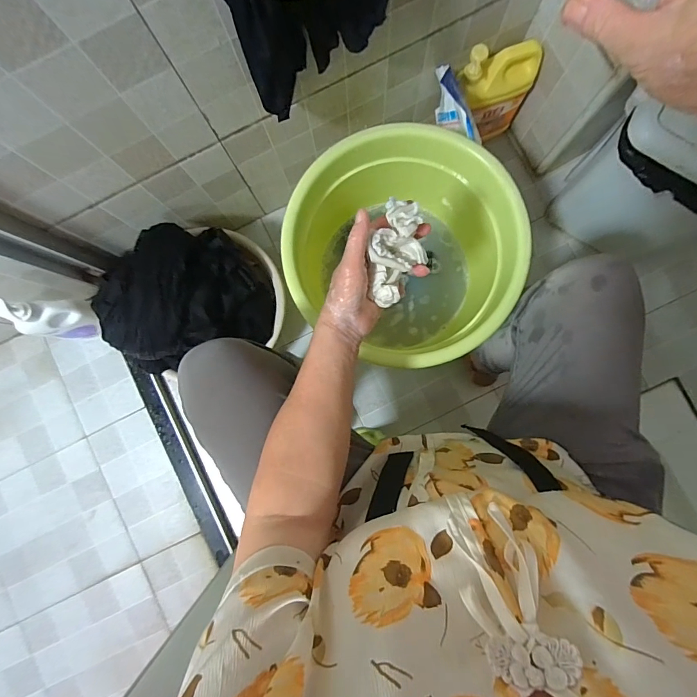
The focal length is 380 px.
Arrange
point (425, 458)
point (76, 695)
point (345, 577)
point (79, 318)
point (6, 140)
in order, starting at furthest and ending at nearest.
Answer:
point (76, 695) > point (79, 318) > point (6, 140) > point (425, 458) > point (345, 577)

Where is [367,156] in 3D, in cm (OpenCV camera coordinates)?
(2.8, -28.7, 57.6)

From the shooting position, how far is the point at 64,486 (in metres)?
0.87

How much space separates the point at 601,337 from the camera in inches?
16.85

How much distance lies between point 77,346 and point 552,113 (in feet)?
3.62

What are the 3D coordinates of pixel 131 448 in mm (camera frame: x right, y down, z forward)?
(-486, 225, 861)

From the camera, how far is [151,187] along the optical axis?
638 millimetres

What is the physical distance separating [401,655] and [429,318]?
59.2 cm

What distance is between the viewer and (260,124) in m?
0.63

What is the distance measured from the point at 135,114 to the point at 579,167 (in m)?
0.83

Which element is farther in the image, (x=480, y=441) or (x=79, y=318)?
(x=79, y=318)

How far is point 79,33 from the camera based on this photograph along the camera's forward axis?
39.4 cm

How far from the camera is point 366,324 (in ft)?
1.42

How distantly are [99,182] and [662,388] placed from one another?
115.5 cm

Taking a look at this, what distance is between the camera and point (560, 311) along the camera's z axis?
0.45 m

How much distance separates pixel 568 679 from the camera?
191mm

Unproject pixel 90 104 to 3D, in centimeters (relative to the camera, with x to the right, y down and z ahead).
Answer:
(-32.0, -30.3, 47.8)

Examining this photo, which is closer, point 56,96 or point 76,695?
point 56,96

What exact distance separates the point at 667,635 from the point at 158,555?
3.026ft

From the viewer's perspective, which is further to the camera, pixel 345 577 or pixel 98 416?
pixel 98 416

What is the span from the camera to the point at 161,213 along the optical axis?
0.71 metres

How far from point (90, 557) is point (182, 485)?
24.8 centimetres

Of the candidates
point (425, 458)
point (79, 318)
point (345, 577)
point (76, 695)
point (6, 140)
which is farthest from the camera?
point (76, 695)
